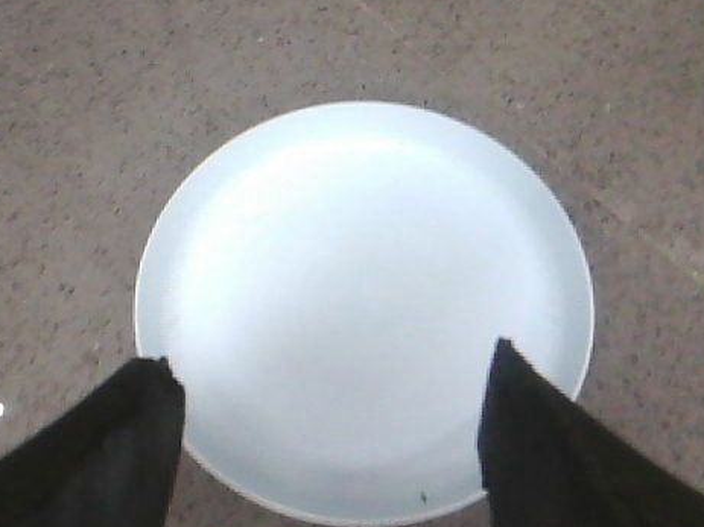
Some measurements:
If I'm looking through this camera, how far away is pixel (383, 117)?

Pixel (383, 117) sits about 33.6 cm away.

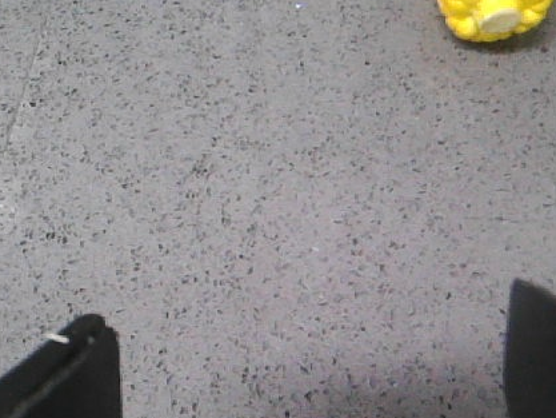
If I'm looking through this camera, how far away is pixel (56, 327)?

Pixel (56, 327) sits about 25.0 cm away.

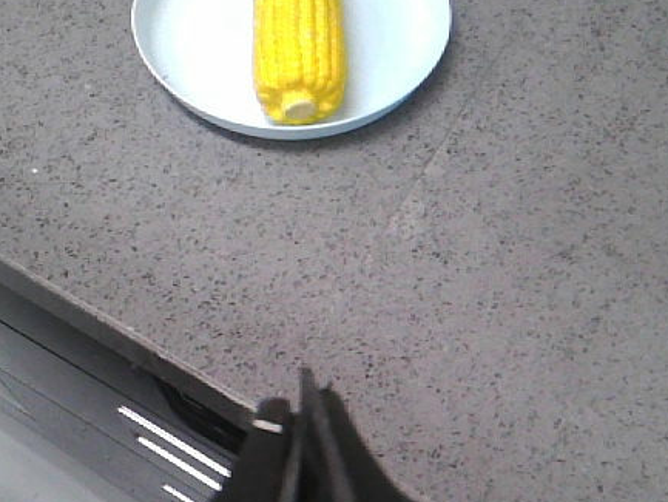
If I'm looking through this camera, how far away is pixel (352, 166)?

Pixel (352, 166) sits about 40.8 cm away.

